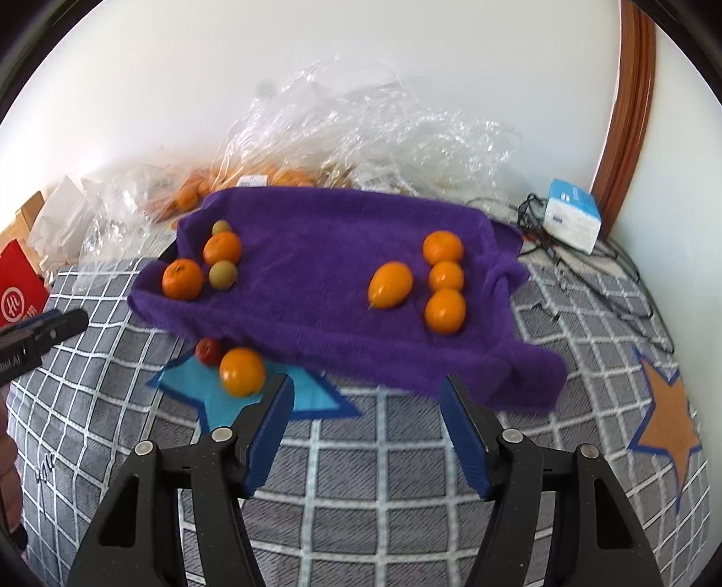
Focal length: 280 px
the depth at the purple towel near [315, 271]?
A: 22.1 inches
B: 47.0 inches
C: 4.9 inches
D: 10.3 inches
-> D: 10.3 inches
How far away from the viewer does the spot at pixel [382, 502] sit?
A: 5.2 inches
B: 18.5 inches
C: 2.7 inches
D: 9.8 inches
-> A: 5.2 inches
distance camera the small red fruit near [209, 351]
A: 4.7 inches
B: 7.3 inches
C: 11.3 inches
-> B: 7.3 inches
Depth estimate for the spot at pixel [301, 320], please.
A: 8.7 inches
B: 18.7 inches
-> A: 8.7 inches
Going by depth from the camera, is the spot at pixel [179, 384] the nearer one relative to the spot at pixel [315, 174]?
A: No
B: Yes
-> B: Yes
